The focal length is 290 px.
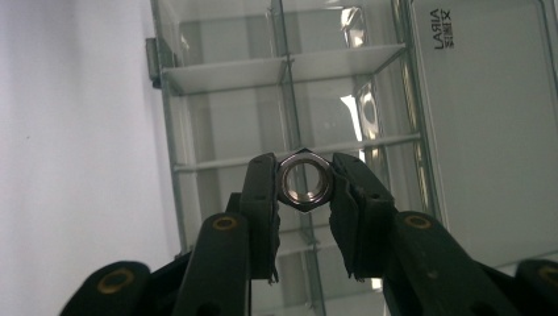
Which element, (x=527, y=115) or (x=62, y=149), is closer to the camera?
(x=62, y=149)

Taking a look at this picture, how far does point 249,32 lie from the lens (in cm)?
18.5

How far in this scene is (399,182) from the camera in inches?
7.46

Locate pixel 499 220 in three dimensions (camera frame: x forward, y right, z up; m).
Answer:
(0.191, 0.149, -0.042)

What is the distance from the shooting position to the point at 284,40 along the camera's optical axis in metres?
0.18

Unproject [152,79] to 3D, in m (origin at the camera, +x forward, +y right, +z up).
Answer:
(0.149, -0.066, 0.041)

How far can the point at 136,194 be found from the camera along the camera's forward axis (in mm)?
177

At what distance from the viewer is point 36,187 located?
0.563ft

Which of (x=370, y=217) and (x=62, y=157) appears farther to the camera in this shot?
(x=62, y=157)

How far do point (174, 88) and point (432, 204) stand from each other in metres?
0.17

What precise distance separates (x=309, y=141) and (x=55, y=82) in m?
0.16

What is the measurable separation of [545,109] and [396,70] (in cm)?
10.9

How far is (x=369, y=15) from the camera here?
0.19 metres

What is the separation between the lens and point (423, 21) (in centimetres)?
18.5

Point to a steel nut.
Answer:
(303, 179)

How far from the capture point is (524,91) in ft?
0.65

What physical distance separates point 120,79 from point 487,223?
25.7 centimetres
